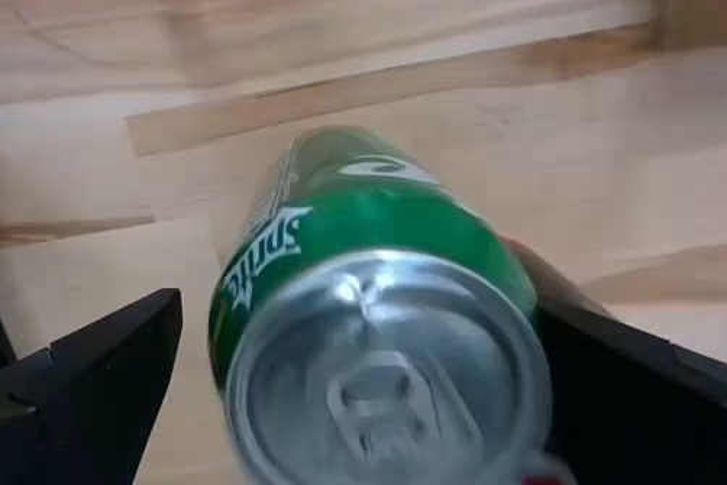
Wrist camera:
### lateral delta fingertips to the green aluminium soda can seen at <381, 326>
(in centimetres) Reply in plain English.
From here, 0.2 centimetres right.

